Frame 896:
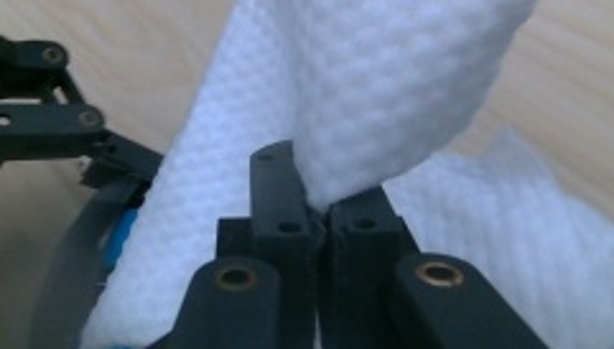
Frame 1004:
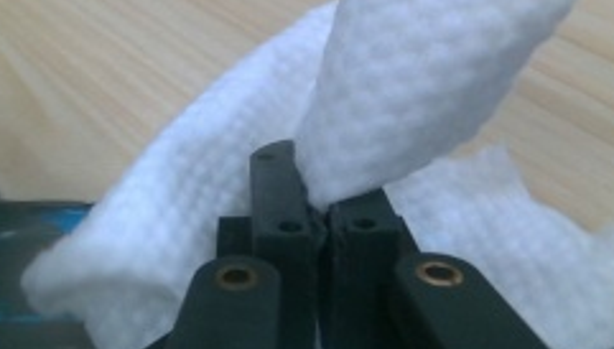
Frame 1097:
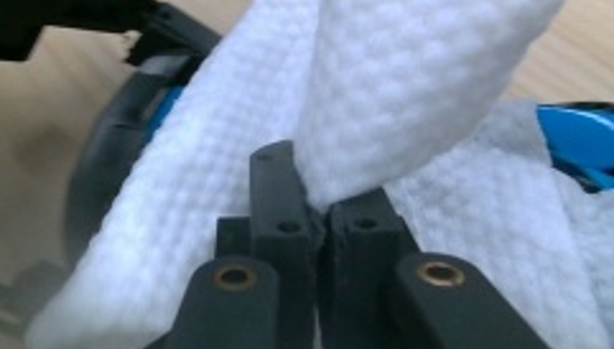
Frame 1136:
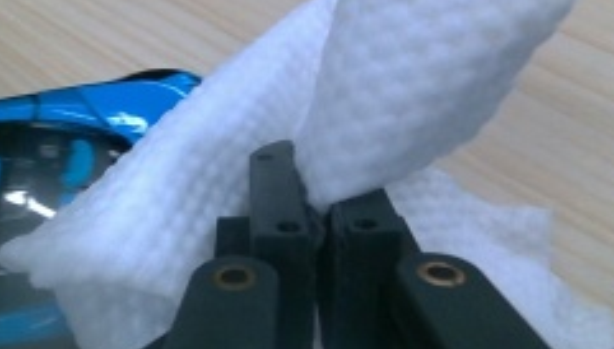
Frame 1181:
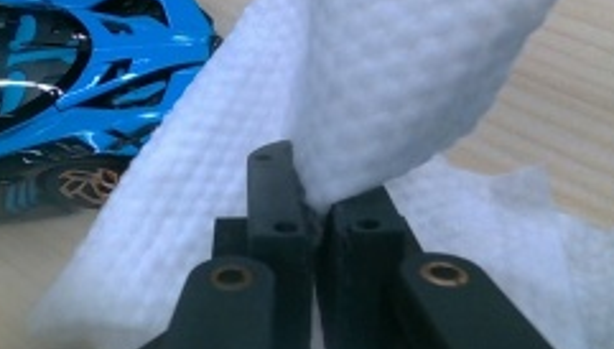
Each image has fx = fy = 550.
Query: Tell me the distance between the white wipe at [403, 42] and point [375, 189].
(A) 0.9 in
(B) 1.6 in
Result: (A) 0.9 in
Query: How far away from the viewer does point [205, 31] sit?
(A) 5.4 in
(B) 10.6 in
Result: (A) 5.4 in
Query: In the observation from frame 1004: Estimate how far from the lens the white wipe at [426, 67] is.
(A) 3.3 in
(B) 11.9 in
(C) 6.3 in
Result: (A) 3.3 in
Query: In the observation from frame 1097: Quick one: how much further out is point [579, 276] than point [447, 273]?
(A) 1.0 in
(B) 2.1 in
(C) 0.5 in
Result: (A) 1.0 in
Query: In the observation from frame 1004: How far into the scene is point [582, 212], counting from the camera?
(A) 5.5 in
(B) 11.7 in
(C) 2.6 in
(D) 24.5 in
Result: (A) 5.5 in
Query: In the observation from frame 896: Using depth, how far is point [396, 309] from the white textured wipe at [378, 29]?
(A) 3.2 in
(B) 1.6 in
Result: (B) 1.6 in
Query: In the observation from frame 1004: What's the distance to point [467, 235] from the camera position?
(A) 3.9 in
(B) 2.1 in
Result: (A) 3.9 in
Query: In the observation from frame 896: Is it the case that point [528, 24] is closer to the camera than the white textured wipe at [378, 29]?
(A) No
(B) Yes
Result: (A) No
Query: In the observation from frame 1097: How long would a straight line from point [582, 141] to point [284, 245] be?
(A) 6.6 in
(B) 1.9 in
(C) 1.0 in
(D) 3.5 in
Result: (D) 3.5 in
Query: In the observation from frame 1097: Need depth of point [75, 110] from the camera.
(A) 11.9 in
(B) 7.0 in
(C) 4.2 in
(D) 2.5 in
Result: (B) 7.0 in
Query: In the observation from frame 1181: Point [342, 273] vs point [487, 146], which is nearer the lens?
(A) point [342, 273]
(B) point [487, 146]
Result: (A) point [342, 273]
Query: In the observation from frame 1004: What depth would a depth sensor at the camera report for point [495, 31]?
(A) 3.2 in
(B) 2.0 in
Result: (A) 3.2 in
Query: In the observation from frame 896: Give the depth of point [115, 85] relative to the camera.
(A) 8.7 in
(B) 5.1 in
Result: (A) 8.7 in
